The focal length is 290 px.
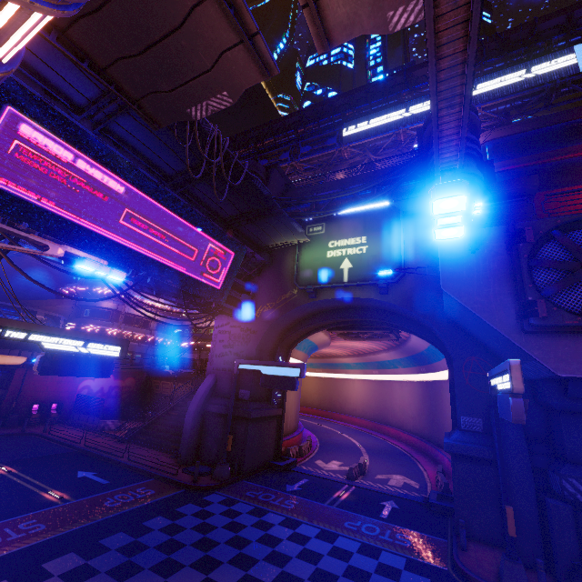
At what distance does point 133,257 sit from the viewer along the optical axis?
1423 centimetres

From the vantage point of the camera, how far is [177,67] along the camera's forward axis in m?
6.56

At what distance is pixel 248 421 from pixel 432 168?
20.3 meters

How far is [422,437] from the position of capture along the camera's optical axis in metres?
33.4

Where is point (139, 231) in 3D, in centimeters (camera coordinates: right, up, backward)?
(-738, 290, -1418)

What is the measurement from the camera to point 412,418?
36.5 metres

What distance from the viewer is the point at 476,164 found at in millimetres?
16812

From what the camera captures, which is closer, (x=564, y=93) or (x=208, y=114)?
(x=208, y=114)

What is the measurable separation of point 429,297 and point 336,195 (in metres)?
9.43

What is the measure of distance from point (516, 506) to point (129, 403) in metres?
39.2

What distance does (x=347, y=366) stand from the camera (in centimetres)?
5388

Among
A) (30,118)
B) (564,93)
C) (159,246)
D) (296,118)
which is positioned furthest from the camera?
(296,118)

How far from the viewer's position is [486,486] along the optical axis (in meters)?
13.6

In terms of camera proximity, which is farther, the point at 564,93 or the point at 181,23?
the point at 564,93

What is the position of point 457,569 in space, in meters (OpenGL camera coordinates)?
(6.42, -10.72, -11.19)

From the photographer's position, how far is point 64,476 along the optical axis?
16734 mm

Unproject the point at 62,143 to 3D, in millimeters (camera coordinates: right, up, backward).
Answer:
(-8658, 5594, -11016)

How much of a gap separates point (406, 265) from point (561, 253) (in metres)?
8.47

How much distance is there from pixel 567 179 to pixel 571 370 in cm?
3093

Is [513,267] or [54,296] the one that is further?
[54,296]

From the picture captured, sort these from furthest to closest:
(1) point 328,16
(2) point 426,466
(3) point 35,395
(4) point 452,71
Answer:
(3) point 35,395, (2) point 426,466, (1) point 328,16, (4) point 452,71

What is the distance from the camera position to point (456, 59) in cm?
113

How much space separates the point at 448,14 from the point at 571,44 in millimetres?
51933
